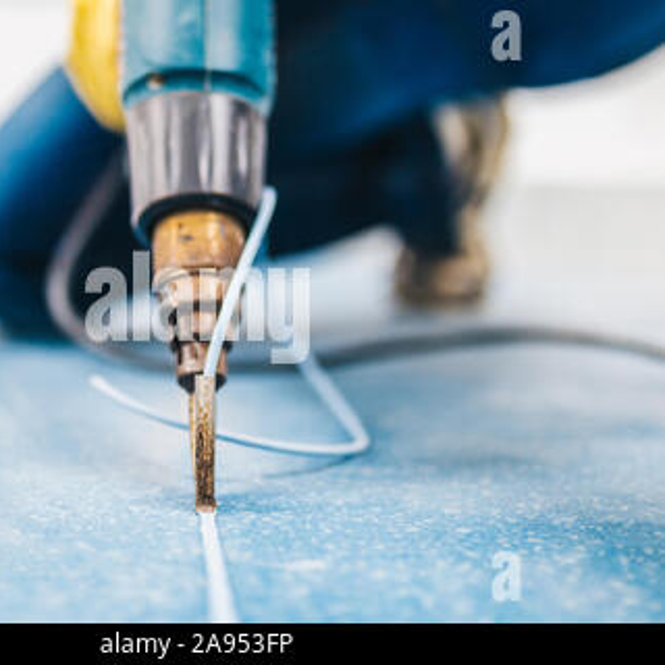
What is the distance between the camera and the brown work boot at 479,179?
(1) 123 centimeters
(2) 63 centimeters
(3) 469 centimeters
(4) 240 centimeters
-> (1)
